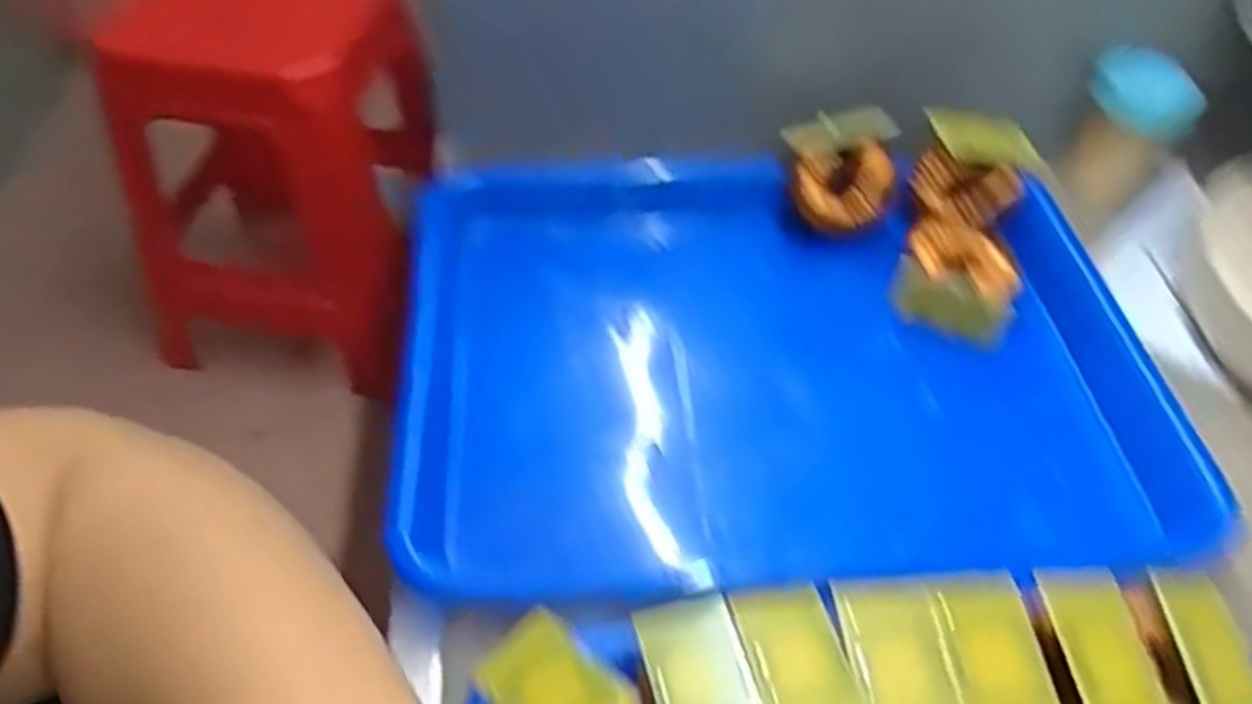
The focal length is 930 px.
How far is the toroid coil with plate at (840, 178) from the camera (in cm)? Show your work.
Edges: (840, 111), (839, 234)
Actual size ≈ 6.3 cm
Size in the image = √((840 - 839)² + (234 - 111)²) = 123 px
Depth = focal length × actual size / size in the image = 930 × 6.3 / 123 = 47.6 cm
